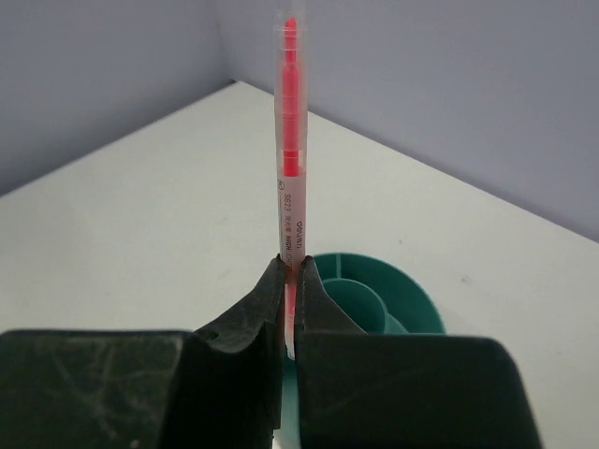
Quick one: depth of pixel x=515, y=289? about 0.392 meters
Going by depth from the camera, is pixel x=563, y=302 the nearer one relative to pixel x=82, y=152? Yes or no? yes
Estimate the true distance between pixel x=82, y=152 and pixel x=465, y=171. about 0.632 meters
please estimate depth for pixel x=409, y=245 about 0.443 meters
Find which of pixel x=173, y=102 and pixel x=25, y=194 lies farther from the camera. pixel x=173, y=102
